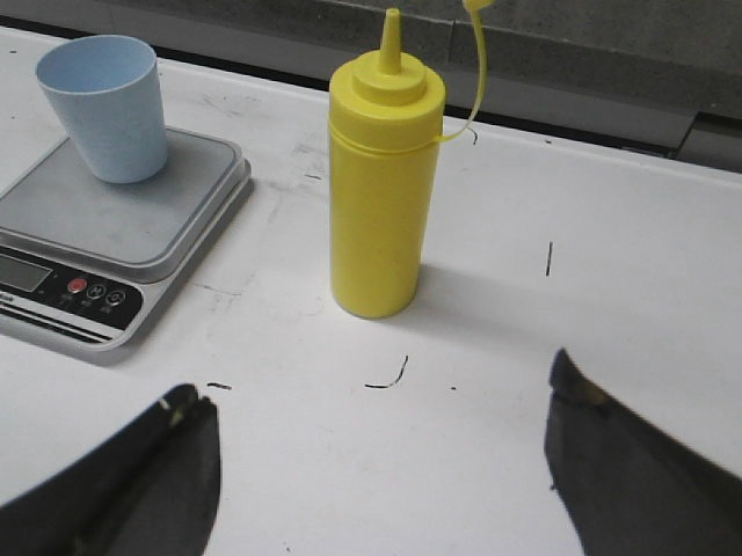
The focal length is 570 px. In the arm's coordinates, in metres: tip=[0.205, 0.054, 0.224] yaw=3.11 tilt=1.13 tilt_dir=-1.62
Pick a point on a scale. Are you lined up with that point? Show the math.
Scale: at (96, 254)
Spot straight below the gripper: below the image
Offset right in the image ≈ -0.179 m
Offset up in the image ≈ 0.212 m
Image right, in the arm's axes = (cos(yaw), sin(yaw)) = (cos(3.11), sin(3.11)) = (-1.000, 0.032)
Image up, in the arm's axes = (-sin(yaw), cos(yaw)) = (-0.032, -1.000)
Move = offset right · image right + offset up · image up = -0.179 · (-1.000, 0.032) + 0.212 · (-0.032, -1.000) = (0.172, -0.218) m
New position = tip + move = (0.205, 0.054) + (0.172, -0.218) = (0.377, -0.164) m
Length of the move = √(0.172² + (-0.218)²) = 0.278 m
Lined up (within 0.02 m)? 0.278 ≥ 0.02, so no
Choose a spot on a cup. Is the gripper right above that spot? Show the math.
Cup: at (99, 81)
Spot straight below the gripper: below the image
Offset right in the image ≈ -0.192 m
Offset up in the image ≈ 0.322 m
Image right, in the arm's axes = (cos(yaw), sin(yaw)) = (cos(3.11), sin(3.11)) = (-1.000, 0.032)
Image up, in the arm's axes = (-sin(yaw), cos(yaw)) = (-0.032, -1.000)
Move = offset right · image right + offset up · image up = -0.192 · (-1.000, 0.032) + 0.322 · (-0.032, -1.000) = (0.182, -0.328) m
New position = tip + move = (0.205, 0.054) + (0.182, -0.328) = (0.387, -0.274) m
Length of the move = √(0.182² + (-0.328)²) = 0.375 m
Lined up (within 0.02 m)? 0.375 ≥ 0.02, so no
